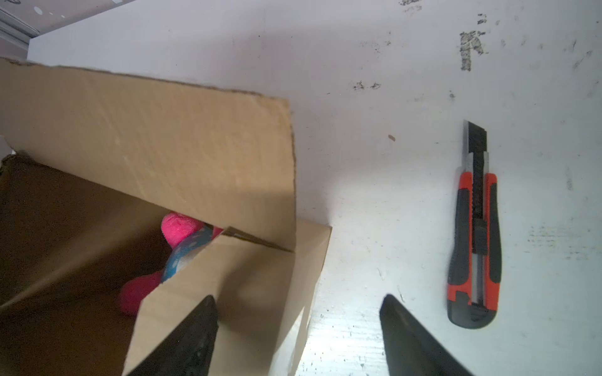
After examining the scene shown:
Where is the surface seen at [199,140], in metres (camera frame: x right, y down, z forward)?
(-0.037, -0.015, 0.078)

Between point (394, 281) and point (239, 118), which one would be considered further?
point (394, 281)

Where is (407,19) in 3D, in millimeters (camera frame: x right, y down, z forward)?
(135, -195, 265)

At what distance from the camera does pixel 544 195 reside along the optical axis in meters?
0.21

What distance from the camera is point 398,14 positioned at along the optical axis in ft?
0.88

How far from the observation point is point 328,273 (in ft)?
0.81

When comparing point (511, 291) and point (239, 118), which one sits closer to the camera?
point (239, 118)

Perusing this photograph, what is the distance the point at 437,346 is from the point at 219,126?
95 mm

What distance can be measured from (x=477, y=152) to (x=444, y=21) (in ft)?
0.51

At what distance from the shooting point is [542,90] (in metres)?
0.22

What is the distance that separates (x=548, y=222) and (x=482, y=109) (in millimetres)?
122

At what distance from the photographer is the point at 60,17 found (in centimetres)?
47.4

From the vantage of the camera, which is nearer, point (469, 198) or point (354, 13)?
point (469, 198)

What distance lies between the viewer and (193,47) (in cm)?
35.0

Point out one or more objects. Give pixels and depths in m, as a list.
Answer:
- utility knife (473, 228): 0.207 m

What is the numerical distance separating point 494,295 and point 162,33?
0.58 meters

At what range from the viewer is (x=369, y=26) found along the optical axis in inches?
10.90

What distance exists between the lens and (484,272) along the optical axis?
20.0cm
